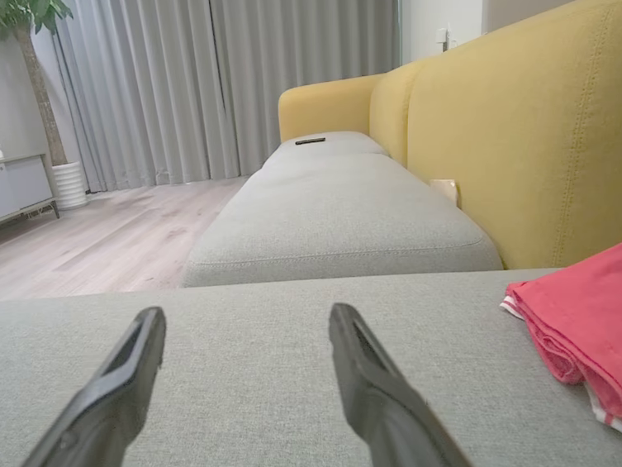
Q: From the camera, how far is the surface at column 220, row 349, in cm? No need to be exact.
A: 33 centimeters
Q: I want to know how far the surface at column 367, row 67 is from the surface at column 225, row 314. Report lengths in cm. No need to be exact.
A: 365 centimeters
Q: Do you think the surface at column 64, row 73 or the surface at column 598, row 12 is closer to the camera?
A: The surface at column 598, row 12
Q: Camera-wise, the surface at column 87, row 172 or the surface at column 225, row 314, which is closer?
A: The surface at column 225, row 314
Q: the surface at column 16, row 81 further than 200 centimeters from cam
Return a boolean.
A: True
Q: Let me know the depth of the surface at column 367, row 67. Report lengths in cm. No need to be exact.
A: 371 centimeters
